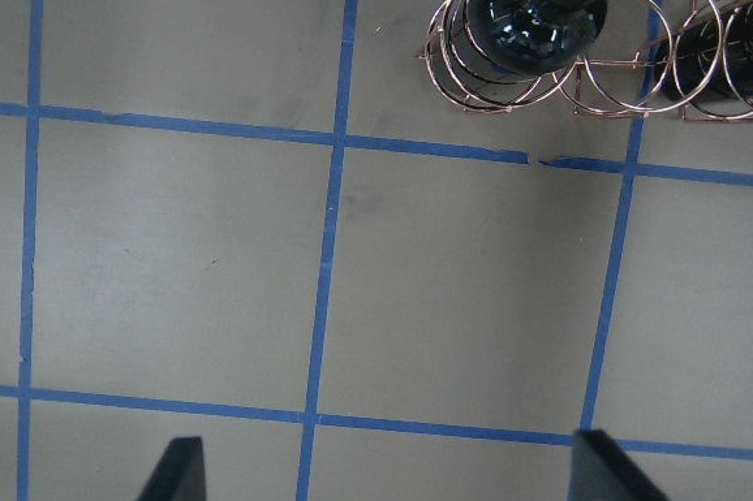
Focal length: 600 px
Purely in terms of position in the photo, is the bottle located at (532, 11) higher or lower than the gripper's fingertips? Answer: Higher.
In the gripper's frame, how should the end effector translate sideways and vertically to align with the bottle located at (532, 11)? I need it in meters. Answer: 0.082 metres to the right / 0.151 metres up.
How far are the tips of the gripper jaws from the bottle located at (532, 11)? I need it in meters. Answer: 0.228 metres.
